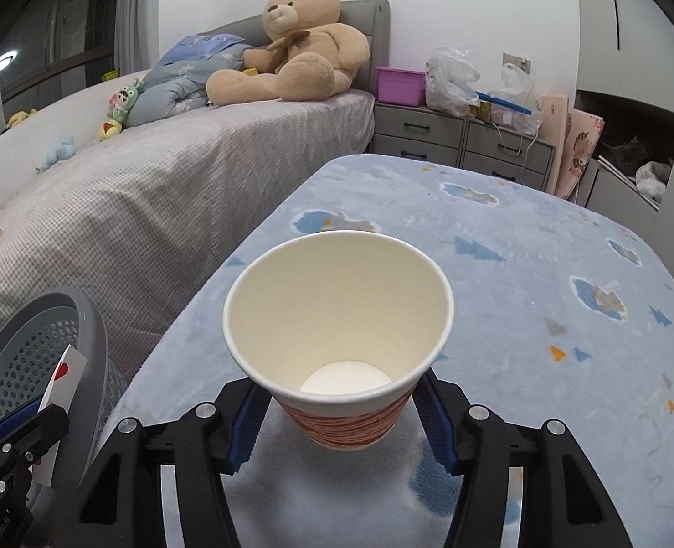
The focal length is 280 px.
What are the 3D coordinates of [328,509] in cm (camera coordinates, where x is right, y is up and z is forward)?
(-0.4, -10.6, 9.4)

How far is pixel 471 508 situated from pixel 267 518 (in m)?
0.100

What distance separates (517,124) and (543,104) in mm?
272

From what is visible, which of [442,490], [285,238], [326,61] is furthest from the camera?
[326,61]

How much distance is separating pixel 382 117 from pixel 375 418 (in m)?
1.413

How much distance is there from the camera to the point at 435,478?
0.336ft

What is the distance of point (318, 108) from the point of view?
778 millimetres

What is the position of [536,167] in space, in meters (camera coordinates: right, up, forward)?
(0.968, 0.536, 1.045)

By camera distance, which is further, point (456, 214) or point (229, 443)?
point (456, 214)

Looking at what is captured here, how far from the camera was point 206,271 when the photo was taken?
503mm

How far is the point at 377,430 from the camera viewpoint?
0.312ft

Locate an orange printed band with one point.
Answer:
[345, 430]

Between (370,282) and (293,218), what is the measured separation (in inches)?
7.57

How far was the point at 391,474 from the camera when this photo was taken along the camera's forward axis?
10.7 cm

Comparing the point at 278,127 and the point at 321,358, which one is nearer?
the point at 321,358

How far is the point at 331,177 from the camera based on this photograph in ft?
1.230

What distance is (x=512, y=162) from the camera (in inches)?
43.00

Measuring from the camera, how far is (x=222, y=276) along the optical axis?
0.706 ft
